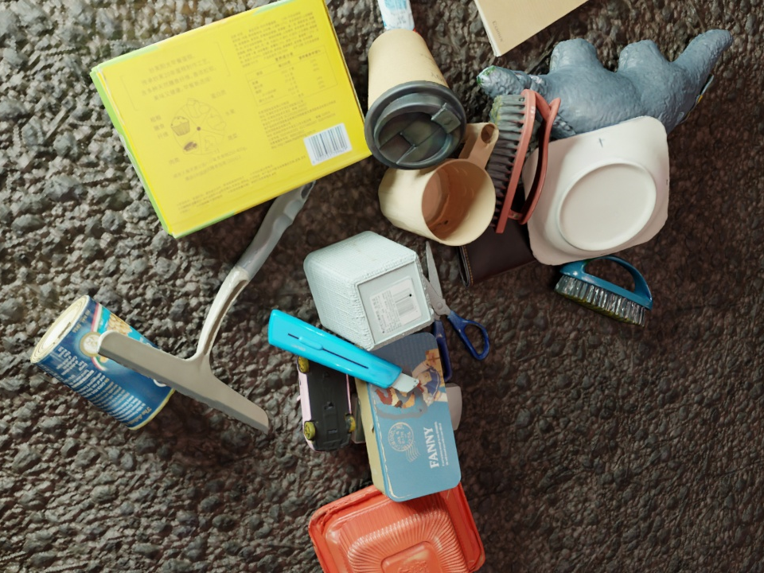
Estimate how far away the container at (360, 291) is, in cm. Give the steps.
Edges: (352, 236), (388, 343)
Real size parallel to the image plane ≈ 11.4 cm
Size in pixels = √((388 - 352)² + (343 - 236)²) = 113 px
Focal length ≈ 730 px
Distance = focal length × real size / size in pixels = 730 × 11.4 / 113 = 73.6 cm
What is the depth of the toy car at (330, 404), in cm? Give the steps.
Edges: (322, 365), (330, 451)
Real size parallel to the image plane ≈ 9.2 cm
Size in pixels = √((330 - 322)² + (451 - 365)²) = 86 px
Distance = focal length × real size / size in pixels = 730 × 9.2 / 86 = 78.1 cm
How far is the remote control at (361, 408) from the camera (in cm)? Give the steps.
Edges: (356, 410), (462, 410)
Real size parallel to the image plane ≈ 12.2 cm
Size in pixels = 462 - 356 = 106 px
Distance = focal length × real size / size in pixels = 730 × 12.2 / 106 = 84.0 cm
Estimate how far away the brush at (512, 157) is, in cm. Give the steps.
Edges: (529, 89), (500, 233)
Real size parallel to the image plane ≈ 15.1 cm
Size in pixels = √((529 - 500)² + (233 - 89)²) = 147 px
Distance = focal length × real size / size in pixels = 730 × 15.1 / 147 = 75.0 cm
